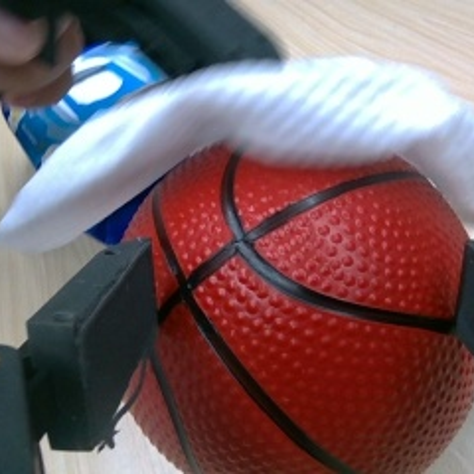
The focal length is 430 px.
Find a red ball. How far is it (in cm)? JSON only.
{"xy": [307, 374], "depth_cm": 8.4}
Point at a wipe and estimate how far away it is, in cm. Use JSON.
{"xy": [330, 111], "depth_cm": 10.8}
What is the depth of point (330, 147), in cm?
11.0
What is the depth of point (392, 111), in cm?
11.1
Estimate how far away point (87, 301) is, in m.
0.065
